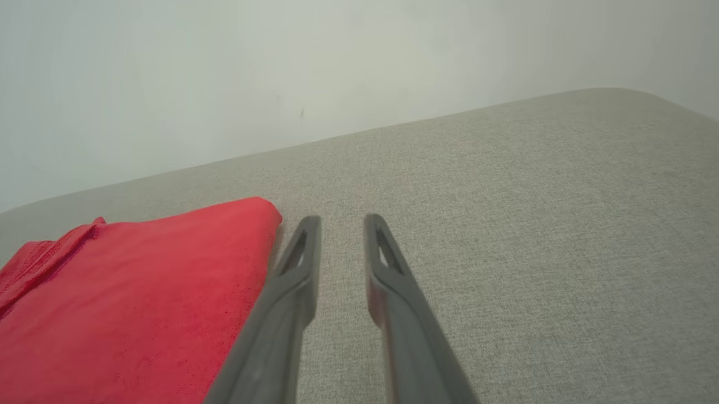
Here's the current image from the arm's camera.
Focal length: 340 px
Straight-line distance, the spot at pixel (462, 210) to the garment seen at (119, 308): 24 cm.
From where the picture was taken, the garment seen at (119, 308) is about 20 cm away.
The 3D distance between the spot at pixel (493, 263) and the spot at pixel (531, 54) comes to 49 cm.
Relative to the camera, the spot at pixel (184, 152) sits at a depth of 65 cm.
